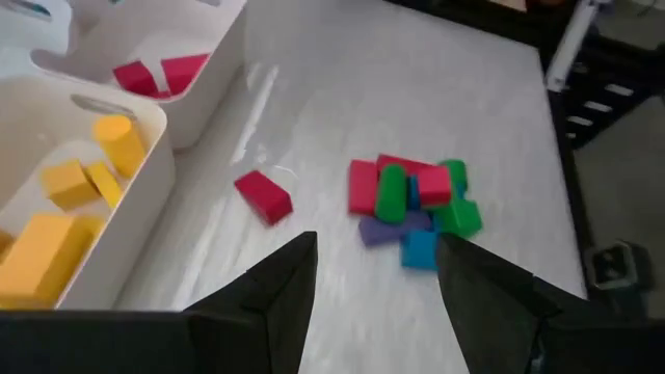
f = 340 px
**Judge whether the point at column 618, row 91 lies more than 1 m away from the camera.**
No

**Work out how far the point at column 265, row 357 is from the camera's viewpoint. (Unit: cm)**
6 cm

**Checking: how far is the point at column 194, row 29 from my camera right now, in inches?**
17 in

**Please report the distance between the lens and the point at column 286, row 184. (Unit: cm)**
36 cm

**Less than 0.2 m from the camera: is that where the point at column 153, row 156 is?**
No

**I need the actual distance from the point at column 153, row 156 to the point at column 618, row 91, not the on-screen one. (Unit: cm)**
77 cm

